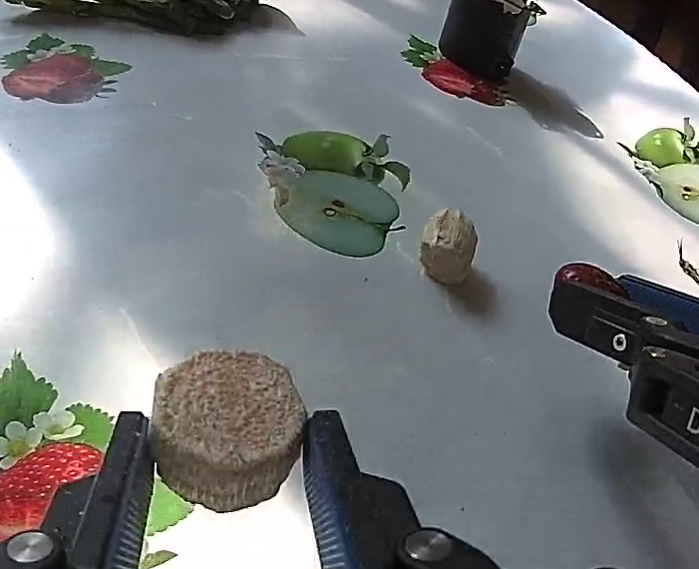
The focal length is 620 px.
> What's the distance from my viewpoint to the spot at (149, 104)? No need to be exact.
301 millimetres
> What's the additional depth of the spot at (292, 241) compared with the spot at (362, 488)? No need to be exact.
159 millimetres
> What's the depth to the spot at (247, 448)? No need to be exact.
107 millimetres
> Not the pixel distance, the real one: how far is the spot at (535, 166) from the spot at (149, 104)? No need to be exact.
223 millimetres
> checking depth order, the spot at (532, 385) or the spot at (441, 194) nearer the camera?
the spot at (532, 385)
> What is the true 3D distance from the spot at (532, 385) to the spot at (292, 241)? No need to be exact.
116 millimetres
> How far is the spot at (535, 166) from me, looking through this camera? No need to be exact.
350 millimetres
